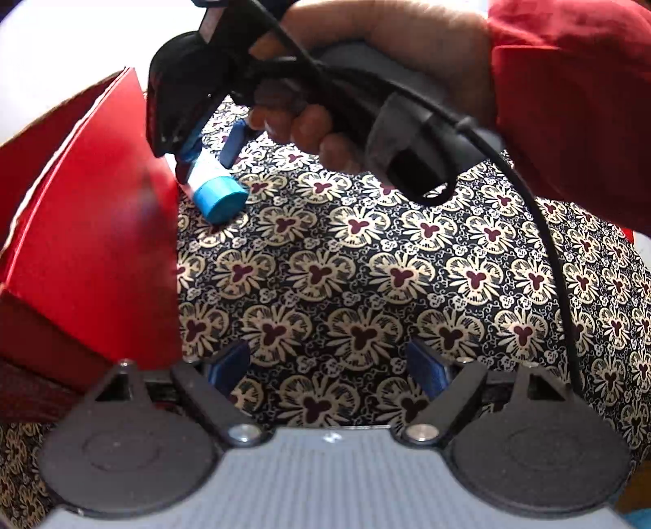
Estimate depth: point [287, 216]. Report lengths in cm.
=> 22.1 centimetres
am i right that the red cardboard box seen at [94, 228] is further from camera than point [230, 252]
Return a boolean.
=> false
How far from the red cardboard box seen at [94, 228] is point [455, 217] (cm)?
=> 23.2 centimetres
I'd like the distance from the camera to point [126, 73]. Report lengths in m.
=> 0.128 metres
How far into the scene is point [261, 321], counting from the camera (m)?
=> 0.174 metres
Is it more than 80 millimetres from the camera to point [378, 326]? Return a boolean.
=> true
